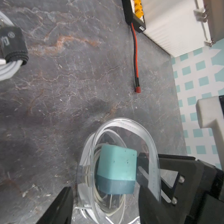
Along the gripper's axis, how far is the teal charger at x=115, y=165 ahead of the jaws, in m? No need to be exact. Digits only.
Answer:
0.05
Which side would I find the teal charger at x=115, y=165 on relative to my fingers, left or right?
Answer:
right
